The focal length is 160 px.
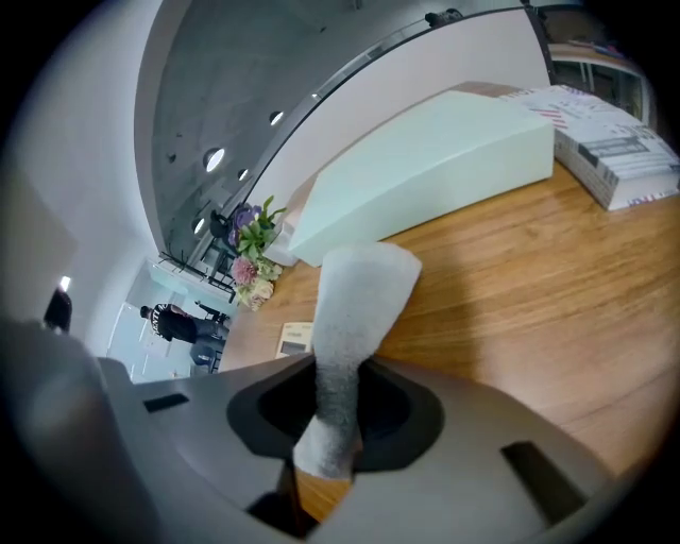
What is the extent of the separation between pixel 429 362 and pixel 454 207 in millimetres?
143

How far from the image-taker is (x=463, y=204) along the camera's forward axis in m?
0.129

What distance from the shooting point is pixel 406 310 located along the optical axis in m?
0.130

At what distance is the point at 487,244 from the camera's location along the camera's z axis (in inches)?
4.11

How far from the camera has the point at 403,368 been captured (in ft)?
0.251

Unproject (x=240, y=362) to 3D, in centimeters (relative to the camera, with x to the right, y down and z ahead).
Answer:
(-22.7, 20.5, 29.9)

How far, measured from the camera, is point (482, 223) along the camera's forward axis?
0.113 metres

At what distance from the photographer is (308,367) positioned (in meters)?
0.083

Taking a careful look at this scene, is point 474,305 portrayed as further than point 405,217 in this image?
No

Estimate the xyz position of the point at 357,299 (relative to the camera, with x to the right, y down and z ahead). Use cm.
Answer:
(1.0, 1.7, 10.1)

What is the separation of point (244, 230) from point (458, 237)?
0.982ft

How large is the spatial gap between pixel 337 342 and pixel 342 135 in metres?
0.850

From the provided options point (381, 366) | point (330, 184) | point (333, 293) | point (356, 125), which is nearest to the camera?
point (381, 366)

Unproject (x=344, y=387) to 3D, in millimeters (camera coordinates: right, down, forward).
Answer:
(2, 69, 84)

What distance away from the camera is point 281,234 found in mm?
276

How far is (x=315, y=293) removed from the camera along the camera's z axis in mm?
234

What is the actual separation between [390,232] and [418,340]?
118mm

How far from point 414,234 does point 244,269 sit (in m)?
0.350

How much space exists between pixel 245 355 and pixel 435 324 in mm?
366

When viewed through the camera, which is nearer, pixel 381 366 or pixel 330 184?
pixel 381 366

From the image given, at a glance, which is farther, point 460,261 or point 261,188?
point 261,188

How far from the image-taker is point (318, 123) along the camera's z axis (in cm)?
56.6

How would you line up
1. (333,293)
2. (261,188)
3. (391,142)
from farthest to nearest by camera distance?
(261,188) → (391,142) → (333,293)
